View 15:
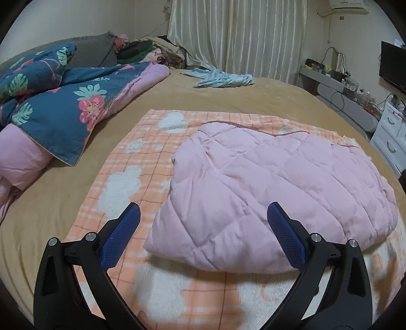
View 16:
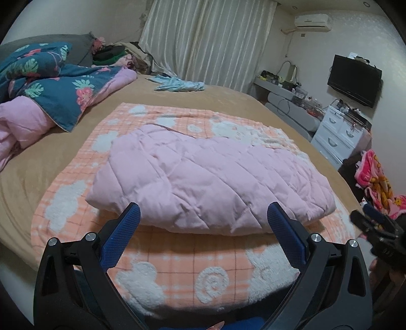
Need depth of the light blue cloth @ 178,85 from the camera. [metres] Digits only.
1.169

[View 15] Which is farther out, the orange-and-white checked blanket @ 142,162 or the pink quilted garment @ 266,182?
orange-and-white checked blanket

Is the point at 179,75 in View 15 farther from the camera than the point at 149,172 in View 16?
yes

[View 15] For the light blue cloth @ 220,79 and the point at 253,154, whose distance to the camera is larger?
light blue cloth @ 220,79

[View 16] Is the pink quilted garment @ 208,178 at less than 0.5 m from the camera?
yes

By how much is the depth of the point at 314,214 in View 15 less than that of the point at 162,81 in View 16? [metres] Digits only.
1.169

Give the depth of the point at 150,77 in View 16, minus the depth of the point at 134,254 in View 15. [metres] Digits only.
1.298

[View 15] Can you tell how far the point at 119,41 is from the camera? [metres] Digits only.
1.236

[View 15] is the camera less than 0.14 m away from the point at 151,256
no

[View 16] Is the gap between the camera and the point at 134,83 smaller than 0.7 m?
no

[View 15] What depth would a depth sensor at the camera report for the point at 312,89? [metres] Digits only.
2.000

